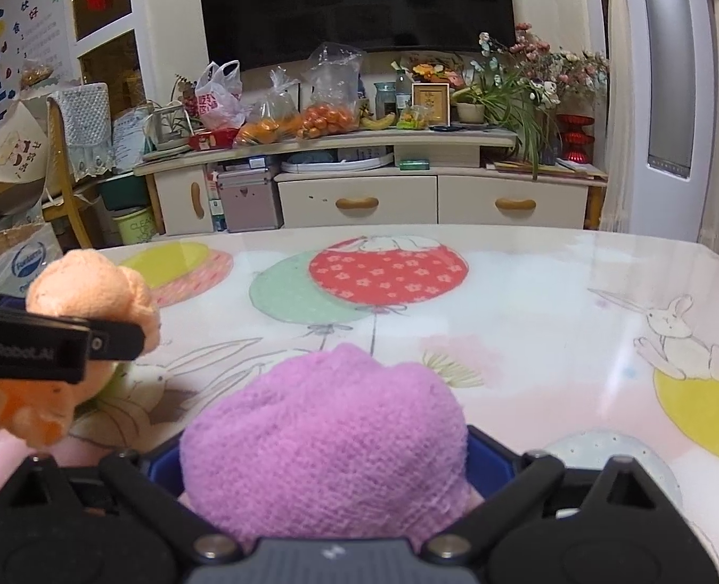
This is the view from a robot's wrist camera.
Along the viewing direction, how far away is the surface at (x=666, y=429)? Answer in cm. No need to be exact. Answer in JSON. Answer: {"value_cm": 16}
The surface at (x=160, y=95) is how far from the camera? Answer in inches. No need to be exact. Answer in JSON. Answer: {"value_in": 54}
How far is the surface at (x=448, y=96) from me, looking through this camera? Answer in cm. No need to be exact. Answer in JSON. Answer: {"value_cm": 117}
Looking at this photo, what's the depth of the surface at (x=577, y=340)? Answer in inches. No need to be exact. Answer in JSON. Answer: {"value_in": 9}
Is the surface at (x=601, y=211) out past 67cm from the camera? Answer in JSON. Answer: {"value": true}
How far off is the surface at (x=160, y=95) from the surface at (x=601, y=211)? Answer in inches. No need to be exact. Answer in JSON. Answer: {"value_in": 68}
